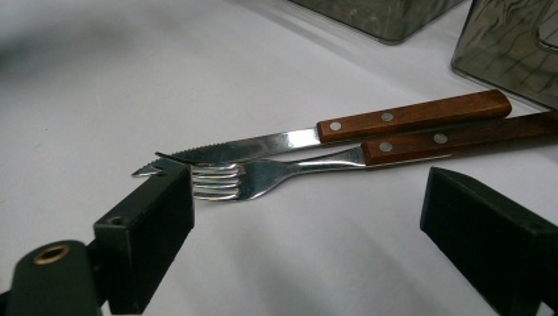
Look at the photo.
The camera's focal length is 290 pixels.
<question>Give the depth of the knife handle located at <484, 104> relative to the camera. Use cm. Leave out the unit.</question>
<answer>14.2</answer>
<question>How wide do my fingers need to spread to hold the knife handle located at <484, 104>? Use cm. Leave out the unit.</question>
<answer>1.3</answer>
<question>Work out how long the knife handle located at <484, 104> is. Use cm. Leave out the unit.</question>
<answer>9.5</answer>
